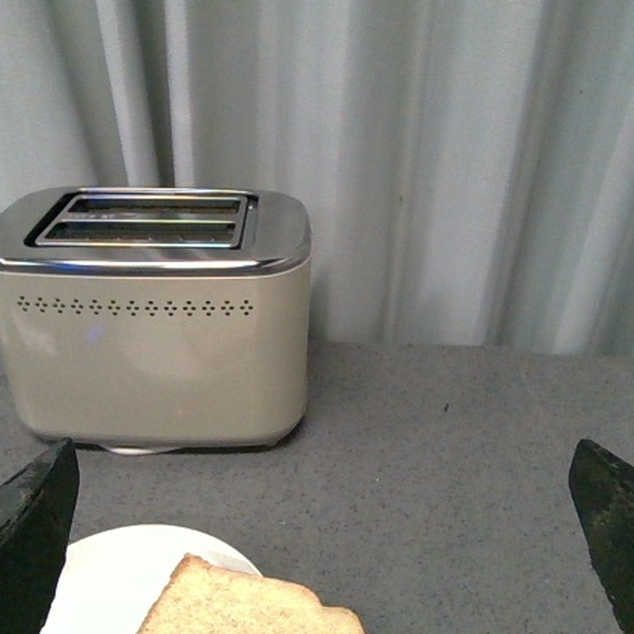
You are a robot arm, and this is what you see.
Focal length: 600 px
The bread at pixel (217, 621) vs. the plate at pixel (116, 573) — which is nearer the gripper?
the bread
Where does the toaster at pixel (149, 306) sit, left or right, with respect to the gripper?
left
The toaster at pixel (149, 306): still ahead of the fingertips after they advance 700 mm in the direction they face? (Y/N)
N
